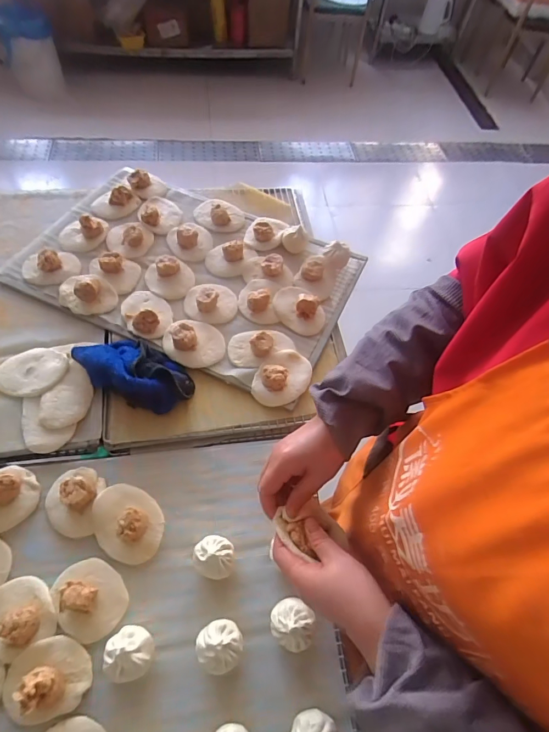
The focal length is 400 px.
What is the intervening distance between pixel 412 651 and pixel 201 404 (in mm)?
423

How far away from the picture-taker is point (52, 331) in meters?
0.702

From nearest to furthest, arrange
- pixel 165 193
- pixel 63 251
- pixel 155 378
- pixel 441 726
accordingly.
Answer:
pixel 441 726 < pixel 155 378 < pixel 63 251 < pixel 165 193

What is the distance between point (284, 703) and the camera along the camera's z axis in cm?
46.3

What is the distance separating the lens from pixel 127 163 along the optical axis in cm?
229.1

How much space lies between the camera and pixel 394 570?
342 millimetres

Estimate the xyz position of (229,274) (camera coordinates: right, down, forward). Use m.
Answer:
(-0.089, -0.183, 0.792)

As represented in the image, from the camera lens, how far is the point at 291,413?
0.641 m

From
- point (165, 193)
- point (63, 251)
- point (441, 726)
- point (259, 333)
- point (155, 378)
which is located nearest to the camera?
point (441, 726)

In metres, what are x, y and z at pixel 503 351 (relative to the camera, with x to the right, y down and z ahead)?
(0.162, -0.010, 0.282)

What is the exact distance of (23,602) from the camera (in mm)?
490

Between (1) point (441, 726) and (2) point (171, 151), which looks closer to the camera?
(1) point (441, 726)

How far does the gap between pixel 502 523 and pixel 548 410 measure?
0.231 ft

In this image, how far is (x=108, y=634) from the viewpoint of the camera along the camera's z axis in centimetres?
48.4

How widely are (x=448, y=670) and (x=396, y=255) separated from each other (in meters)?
2.220

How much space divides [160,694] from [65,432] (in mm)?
361

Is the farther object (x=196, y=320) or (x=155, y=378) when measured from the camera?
(x=196, y=320)

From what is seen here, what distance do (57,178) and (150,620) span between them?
94.36 inches

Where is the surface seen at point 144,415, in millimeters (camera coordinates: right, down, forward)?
(-205, 77, 625)

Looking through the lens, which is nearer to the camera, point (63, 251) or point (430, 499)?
point (430, 499)

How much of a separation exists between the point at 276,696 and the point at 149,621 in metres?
0.175

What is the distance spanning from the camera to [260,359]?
2.211ft

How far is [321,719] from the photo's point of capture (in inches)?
17.22
